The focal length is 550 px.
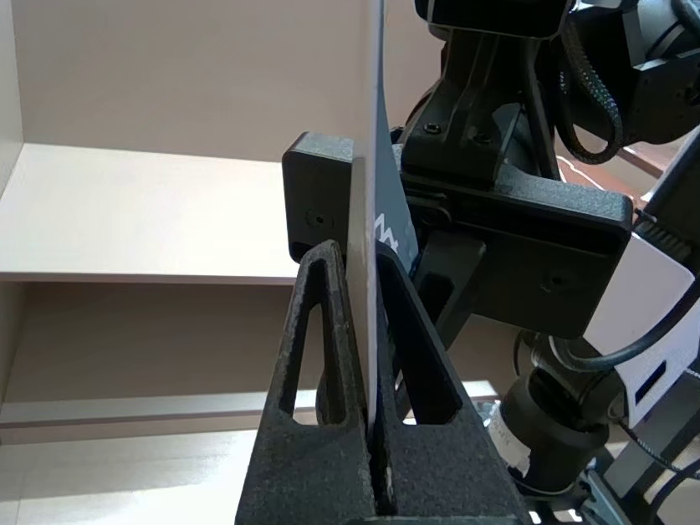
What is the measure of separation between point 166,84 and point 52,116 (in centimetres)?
25.2

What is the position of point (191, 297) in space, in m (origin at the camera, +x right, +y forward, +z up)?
(-0.398, 1.340, -0.087)

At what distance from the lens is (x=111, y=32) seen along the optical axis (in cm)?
106.9

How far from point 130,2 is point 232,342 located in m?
0.743

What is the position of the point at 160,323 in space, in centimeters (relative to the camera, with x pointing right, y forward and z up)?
(-44.5, 123.8, -14.4)

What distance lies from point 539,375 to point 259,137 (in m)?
0.985

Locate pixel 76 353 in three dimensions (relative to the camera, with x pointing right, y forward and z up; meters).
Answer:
(-0.575, 1.091, -0.190)

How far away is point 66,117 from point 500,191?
1.183m

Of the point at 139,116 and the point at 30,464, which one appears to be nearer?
the point at 30,464

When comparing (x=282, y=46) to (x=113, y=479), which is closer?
(x=113, y=479)

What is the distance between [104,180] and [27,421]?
1.603 feet

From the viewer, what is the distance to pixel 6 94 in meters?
0.967

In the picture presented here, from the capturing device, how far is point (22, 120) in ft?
3.594

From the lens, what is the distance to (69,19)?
3.387ft

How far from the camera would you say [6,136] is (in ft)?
3.175

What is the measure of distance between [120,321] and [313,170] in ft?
3.781

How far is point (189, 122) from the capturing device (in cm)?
121.8

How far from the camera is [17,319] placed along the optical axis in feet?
3.513

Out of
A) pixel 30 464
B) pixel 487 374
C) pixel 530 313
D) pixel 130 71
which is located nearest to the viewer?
pixel 530 313

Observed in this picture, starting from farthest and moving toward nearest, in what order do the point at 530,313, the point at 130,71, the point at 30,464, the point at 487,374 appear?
the point at 487,374
the point at 130,71
the point at 30,464
the point at 530,313

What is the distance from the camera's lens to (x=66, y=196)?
98.5cm

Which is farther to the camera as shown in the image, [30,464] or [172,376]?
[172,376]

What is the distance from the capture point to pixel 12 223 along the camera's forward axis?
871 mm
